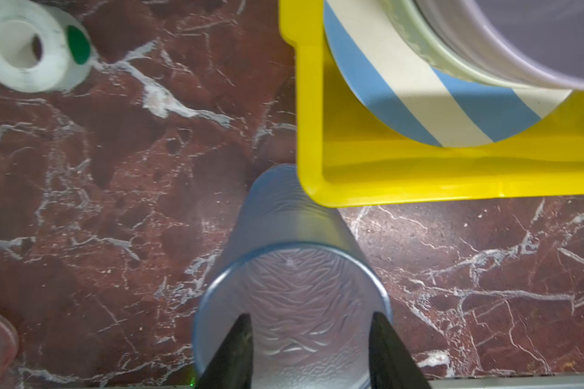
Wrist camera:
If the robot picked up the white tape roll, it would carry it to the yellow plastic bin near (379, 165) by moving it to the right in the frame.
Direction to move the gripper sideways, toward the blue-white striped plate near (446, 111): right.
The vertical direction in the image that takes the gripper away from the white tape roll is down.
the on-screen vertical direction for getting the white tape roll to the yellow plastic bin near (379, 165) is down
